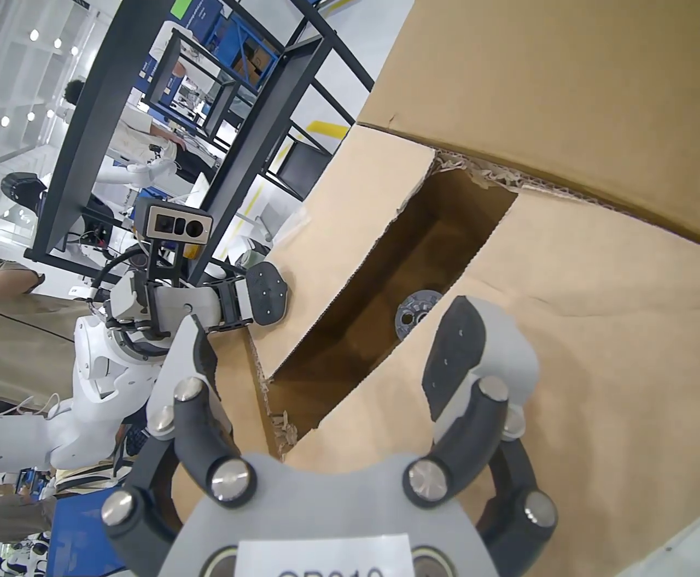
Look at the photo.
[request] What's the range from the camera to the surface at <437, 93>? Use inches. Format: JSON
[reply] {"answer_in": 6.6}
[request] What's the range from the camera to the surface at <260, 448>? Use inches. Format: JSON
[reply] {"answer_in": 7.8}
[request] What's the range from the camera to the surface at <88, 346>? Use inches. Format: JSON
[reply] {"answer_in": 10.7}
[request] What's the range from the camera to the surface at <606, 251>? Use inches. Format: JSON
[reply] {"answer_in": 3.6}
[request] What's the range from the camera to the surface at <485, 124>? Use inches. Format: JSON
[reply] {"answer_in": 5.4}
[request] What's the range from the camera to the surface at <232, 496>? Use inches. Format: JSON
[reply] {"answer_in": 2.1}
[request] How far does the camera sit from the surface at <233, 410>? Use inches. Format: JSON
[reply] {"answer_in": 9.2}
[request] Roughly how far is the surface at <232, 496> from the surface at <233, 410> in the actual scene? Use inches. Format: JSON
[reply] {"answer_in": 7.9}
